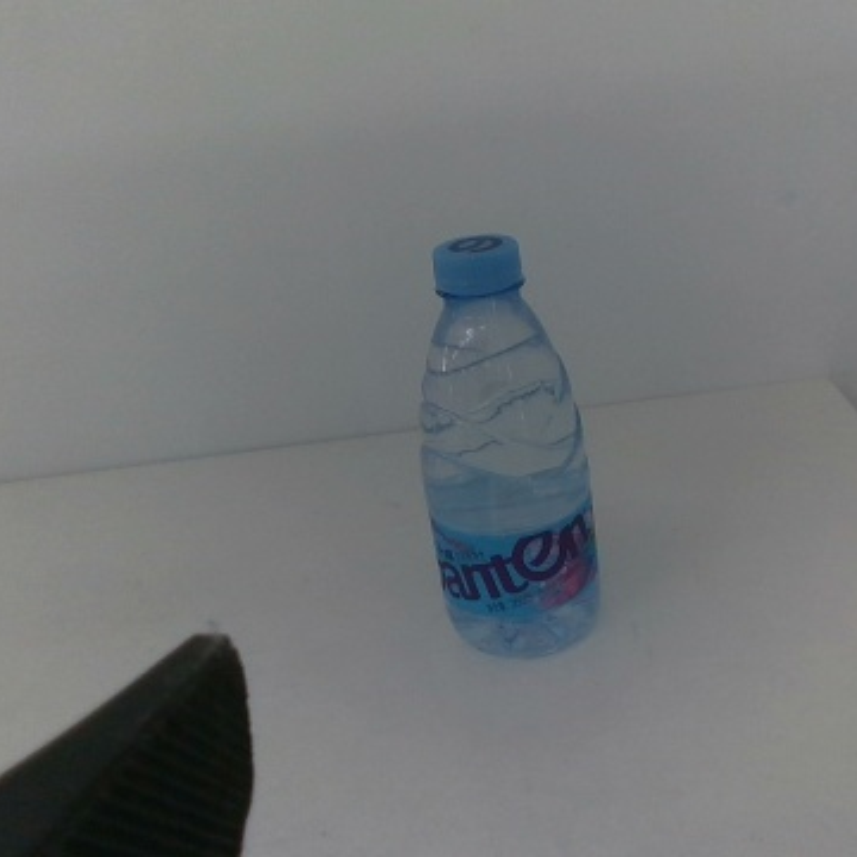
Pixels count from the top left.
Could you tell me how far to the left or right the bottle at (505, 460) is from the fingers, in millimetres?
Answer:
Left 12 millimetres
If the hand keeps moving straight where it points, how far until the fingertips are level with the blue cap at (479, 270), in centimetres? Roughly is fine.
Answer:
27 centimetres
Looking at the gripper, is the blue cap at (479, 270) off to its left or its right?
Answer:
Left
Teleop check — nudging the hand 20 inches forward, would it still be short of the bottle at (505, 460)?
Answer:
No
